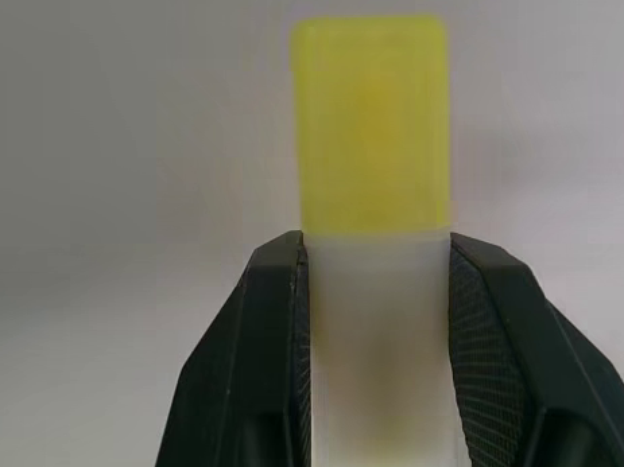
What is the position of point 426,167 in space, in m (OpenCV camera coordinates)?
(0.017, -0.010, 0.081)

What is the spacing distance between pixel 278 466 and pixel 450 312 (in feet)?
0.122

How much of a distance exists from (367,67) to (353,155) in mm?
13

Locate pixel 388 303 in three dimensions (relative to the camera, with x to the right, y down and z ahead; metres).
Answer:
(0.012, 0.011, 0.085)

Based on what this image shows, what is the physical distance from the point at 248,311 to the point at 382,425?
1.42 inches

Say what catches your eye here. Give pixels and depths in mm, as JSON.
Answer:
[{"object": "highlighter", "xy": [371, 168], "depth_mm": 81}]

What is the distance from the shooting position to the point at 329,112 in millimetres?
79

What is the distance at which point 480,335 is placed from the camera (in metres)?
0.072

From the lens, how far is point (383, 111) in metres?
0.079

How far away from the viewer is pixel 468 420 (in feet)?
0.252

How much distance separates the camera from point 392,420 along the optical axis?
0.293 ft

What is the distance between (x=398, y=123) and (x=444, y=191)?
0.043ft

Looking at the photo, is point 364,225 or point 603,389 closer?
point 603,389

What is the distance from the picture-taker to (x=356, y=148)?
80 millimetres

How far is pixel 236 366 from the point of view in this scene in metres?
0.065

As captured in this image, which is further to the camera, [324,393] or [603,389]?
[324,393]

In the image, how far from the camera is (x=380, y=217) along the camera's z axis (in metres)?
0.082
